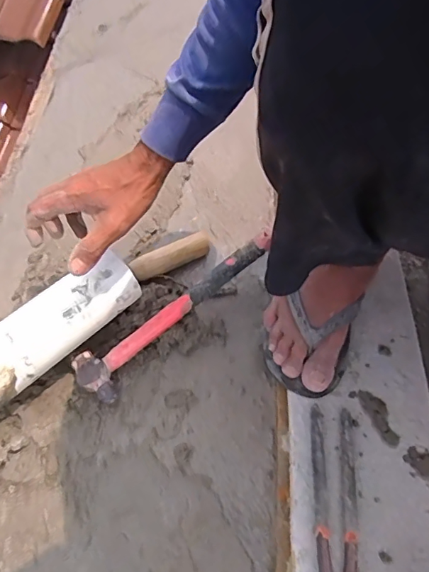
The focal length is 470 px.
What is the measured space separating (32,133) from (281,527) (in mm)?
715

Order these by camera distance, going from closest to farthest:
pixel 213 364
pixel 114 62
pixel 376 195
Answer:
pixel 376 195 → pixel 213 364 → pixel 114 62

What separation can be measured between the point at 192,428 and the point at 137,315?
15.8cm

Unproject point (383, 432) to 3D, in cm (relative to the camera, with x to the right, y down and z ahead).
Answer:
(19.1, 16.4, 52.7)

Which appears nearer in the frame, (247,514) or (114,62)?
(247,514)

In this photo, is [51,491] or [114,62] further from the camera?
[114,62]

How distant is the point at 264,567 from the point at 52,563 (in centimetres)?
21.2

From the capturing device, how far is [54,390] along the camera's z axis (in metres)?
0.57

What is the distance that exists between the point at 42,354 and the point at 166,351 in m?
0.15

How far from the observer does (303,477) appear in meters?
0.50

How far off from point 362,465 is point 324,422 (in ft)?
0.19

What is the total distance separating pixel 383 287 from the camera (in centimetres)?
65.4

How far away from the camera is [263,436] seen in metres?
0.56

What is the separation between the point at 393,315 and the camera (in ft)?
1.99

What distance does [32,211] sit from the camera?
0.50 metres

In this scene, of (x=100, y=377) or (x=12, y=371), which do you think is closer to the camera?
(x=12, y=371)

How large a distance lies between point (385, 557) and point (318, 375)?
7.42 inches

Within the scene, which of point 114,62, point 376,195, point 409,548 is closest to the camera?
point 376,195

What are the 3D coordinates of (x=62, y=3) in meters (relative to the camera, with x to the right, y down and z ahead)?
(-0.647, -1.201, 2.021)

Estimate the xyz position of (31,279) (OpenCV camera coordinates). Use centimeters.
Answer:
(-25.2, -0.9, 65.7)

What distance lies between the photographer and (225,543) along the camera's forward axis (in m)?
0.50

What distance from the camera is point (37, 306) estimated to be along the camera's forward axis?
538 millimetres

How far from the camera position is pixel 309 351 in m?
0.55
